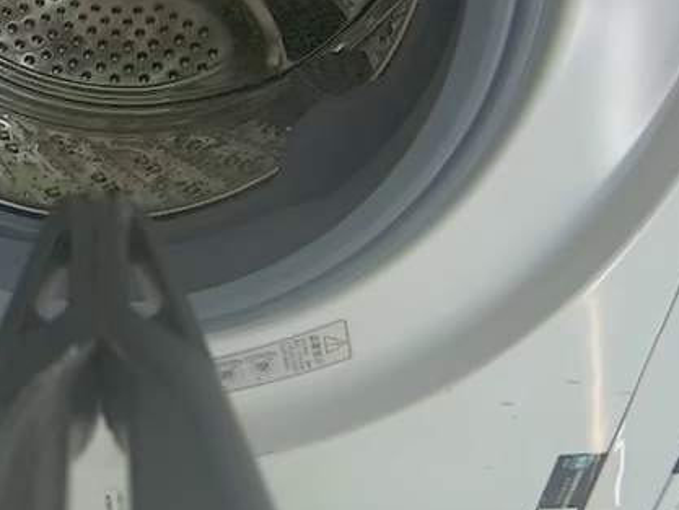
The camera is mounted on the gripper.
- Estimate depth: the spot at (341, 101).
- Approx. 39.8 cm
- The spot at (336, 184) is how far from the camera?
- Approx. 38.6 cm
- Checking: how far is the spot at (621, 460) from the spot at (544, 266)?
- Approx. 13.8 cm
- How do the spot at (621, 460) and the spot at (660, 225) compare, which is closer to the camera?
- The spot at (660, 225)
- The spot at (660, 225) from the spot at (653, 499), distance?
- Approx. 19.3 cm
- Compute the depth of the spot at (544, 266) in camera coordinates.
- Approx. 39.4 cm
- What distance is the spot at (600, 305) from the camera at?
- Approx. 40.0 cm
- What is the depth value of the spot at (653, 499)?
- Approx. 50.2 cm
